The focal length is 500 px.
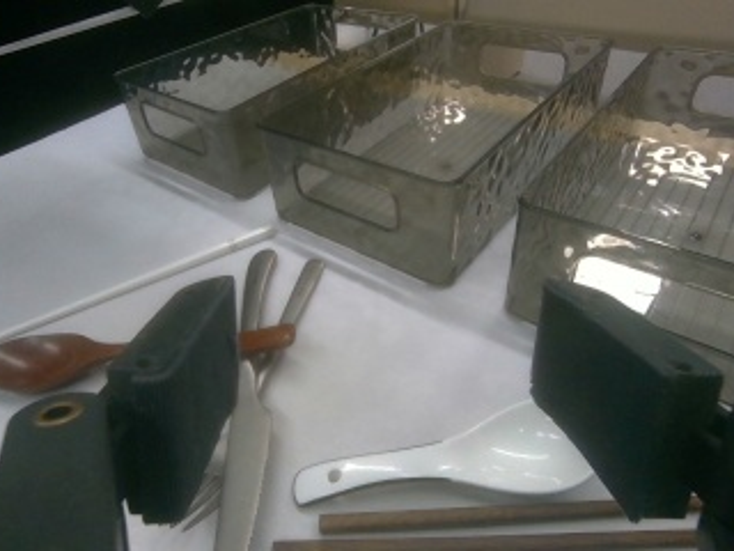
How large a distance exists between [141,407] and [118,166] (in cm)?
45.9

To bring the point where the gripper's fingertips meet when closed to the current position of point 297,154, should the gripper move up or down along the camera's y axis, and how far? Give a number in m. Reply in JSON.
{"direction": "up", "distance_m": 0.084}

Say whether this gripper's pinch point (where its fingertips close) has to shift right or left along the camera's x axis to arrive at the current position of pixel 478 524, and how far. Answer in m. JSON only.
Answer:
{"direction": "right", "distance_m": 0.043}

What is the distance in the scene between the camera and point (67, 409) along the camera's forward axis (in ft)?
0.211

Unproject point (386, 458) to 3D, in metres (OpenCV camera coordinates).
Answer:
(0.008, 0.080, 0.220)

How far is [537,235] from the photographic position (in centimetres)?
25.0

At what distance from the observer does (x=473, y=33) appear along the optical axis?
471mm

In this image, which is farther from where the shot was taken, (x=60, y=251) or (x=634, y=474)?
(x=60, y=251)

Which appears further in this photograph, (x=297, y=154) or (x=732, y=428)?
(x=297, y=154)

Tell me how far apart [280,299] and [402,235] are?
8.6cm

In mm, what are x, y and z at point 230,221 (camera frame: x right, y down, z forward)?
(-106, -42, 383)

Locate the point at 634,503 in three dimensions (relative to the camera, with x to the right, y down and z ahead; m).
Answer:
(0.039, 0.033, 0.074)

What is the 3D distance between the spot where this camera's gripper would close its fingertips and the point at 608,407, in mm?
50

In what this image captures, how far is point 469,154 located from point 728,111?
0.196 m

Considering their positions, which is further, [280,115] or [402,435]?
[280,115]

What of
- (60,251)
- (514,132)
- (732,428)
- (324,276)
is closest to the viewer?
(732,428)

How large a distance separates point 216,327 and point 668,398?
6.8 centimetres

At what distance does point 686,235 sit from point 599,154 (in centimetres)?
7.8

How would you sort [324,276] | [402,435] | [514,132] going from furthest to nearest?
1. [324,276]
2. [514,132]
3. [402,435]

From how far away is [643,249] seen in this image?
0.220 meters

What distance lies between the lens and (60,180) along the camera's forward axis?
0.446 meters

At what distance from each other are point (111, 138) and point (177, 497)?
52.1 cm

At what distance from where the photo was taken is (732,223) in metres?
0.347

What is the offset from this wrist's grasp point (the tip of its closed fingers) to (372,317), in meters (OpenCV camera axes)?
(0.000, 0.019, 0.187)

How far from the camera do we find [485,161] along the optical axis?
28.1 centimetres

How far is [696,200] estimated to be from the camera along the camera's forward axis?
0.367 meters

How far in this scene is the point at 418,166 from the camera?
42.2 cm
